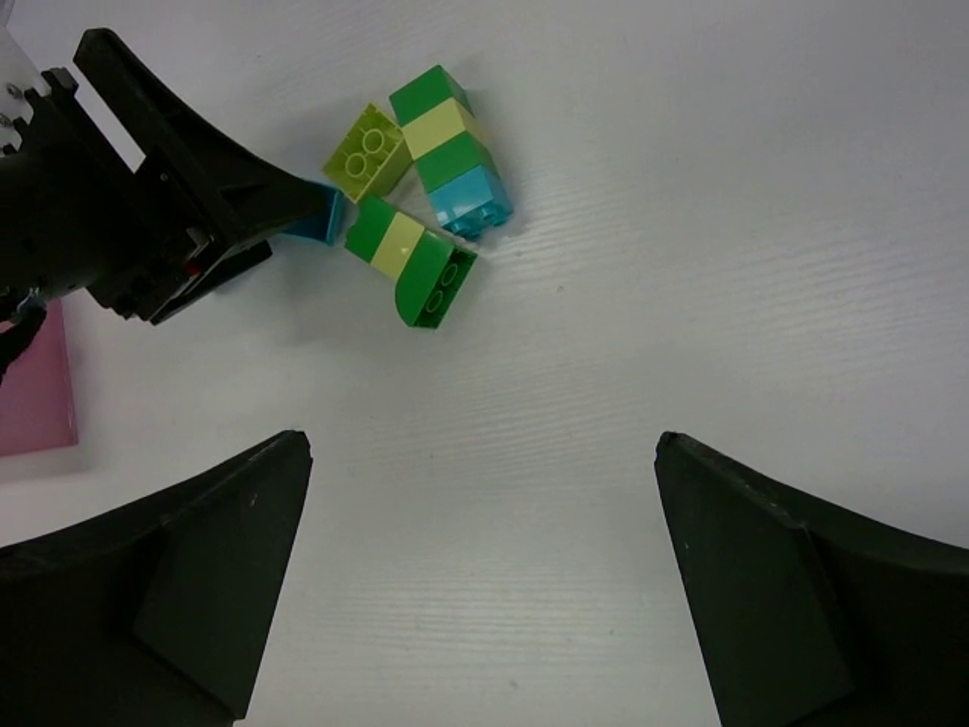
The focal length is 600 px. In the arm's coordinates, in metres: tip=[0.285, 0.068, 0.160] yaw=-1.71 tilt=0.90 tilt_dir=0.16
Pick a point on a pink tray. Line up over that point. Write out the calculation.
Pink tray: pixel (38, 423)
Where the gripper would land: (597, 400)
Offset right in the image ≈ -0.381 m
Offset up in the image ≈ -0.023 m
Image right, in the arm's axes = (cos(yaw), sin(yaw)) = (cos(-1.71), sin(-1.71)) = (-0.139, -0.990)
Image up, in the arm's axes = (-sin(yaw), cos(yaw)) = (0.990, -0.139)
Move = offset right × image right + offset up × image up = -0.381 × (-0.139, -0.990) + (-0.023) × (0.990, -0.139) = (0.030, 0.380) m
Target = tip + move = (0.285, 0.068) + (0.030, 0.380) = (0.315, 0.448) m
Distance to move = √(0.030² + 0.380²) = 0.381 m
Lined up before the move (within 0.02 m)? 0.381 ≥ 0.02, so no
